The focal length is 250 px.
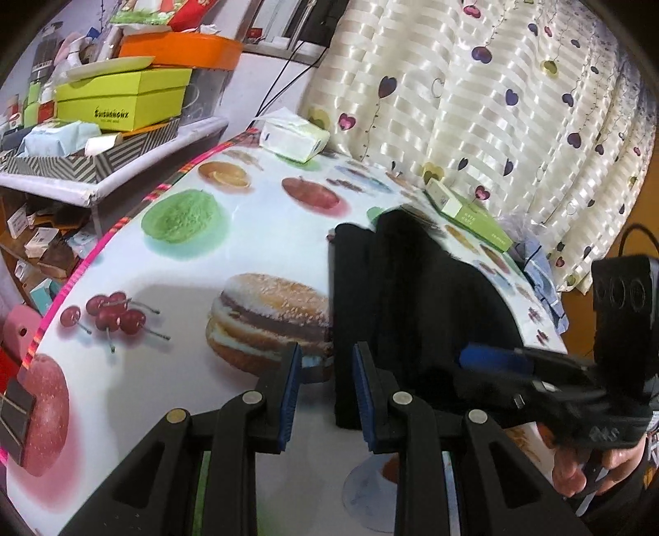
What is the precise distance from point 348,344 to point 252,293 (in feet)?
0.246

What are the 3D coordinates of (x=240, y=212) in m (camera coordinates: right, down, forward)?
(-0.084, -0.071, 0.234)

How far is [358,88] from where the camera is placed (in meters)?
0.468

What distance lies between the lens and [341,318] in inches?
7.07

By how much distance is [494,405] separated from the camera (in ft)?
0.321

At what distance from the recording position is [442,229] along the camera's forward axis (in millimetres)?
441

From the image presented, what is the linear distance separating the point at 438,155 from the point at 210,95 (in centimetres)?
60.2

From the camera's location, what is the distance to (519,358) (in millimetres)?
134

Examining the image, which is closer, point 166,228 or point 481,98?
point 166,228

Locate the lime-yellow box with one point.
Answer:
(120, 99)

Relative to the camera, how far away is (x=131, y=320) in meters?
0.122

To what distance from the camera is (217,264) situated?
0.588 ft

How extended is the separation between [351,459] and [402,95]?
2.066 feet

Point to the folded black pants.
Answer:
(416, 305)

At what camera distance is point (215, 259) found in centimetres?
18.2

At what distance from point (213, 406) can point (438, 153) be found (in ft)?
2.343

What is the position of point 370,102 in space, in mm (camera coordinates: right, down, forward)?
(109, -435, 484)

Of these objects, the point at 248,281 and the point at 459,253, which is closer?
the point at 248,281

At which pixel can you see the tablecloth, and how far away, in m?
(255, 231), 0.223 m

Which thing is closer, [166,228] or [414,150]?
[166,228]
